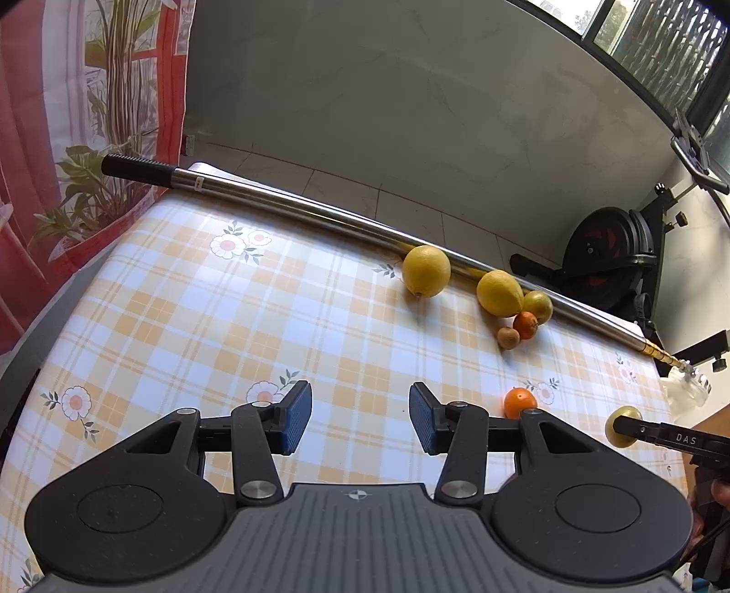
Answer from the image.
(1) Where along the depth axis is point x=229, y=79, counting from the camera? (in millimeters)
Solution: 1071 mm
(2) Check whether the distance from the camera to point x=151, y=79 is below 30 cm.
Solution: No
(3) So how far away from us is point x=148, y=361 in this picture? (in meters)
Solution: 0.247 m
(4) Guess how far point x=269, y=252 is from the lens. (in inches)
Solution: 14.2 in
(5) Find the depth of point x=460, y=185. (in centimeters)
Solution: 135.2 cm
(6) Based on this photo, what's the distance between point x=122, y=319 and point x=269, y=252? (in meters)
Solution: 0.172 m
